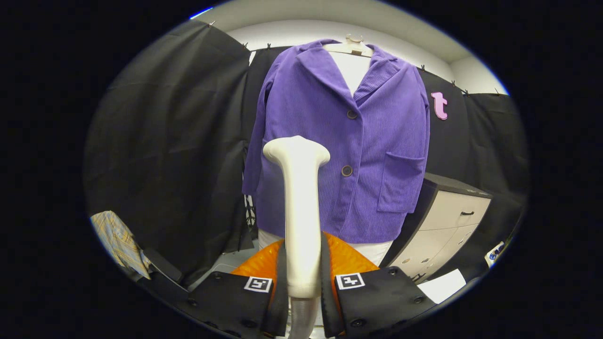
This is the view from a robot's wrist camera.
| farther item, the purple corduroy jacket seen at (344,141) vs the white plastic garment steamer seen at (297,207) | The purple corduroy jacket |
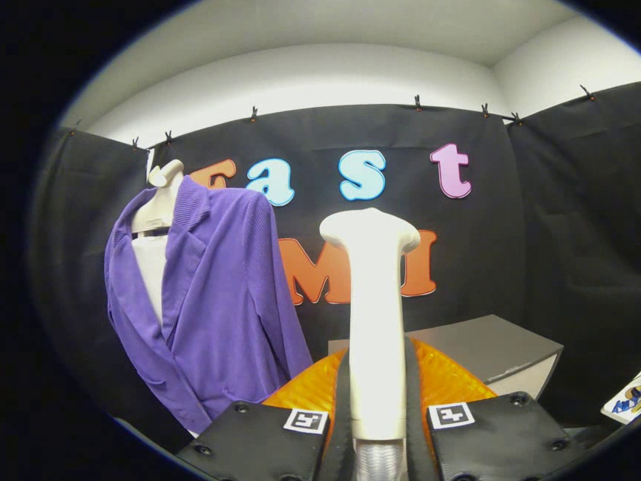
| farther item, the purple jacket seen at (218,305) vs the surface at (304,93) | The surface at (304,93) |
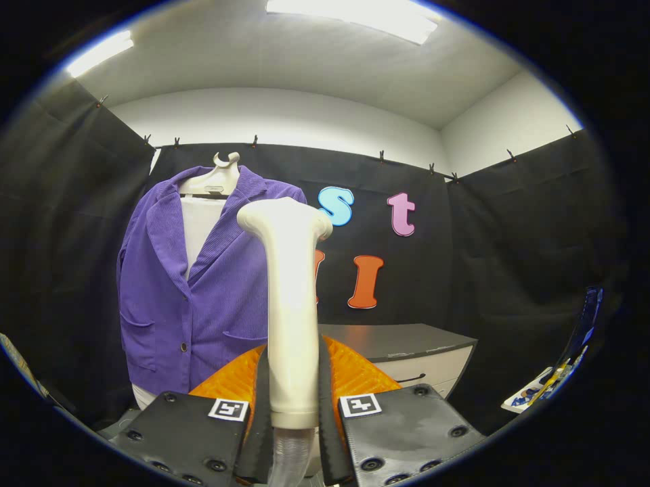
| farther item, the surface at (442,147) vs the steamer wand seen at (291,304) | The surface at (442,147) |
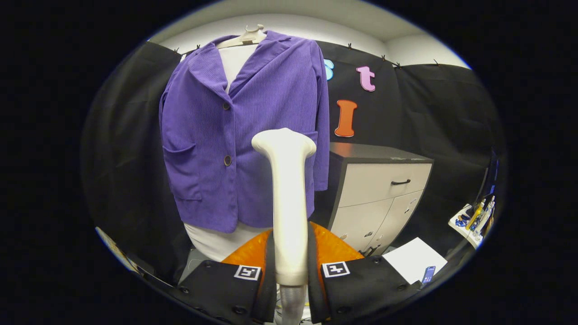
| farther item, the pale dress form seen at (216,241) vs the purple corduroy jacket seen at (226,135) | The pale dress form |
